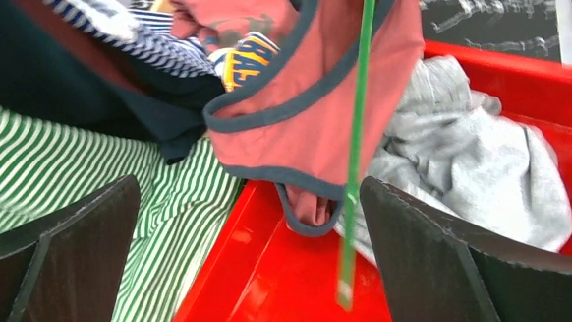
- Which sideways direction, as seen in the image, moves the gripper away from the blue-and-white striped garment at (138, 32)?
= right
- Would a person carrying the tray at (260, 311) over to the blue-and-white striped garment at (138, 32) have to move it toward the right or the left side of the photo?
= left
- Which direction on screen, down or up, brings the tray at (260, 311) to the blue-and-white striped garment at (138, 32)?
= up
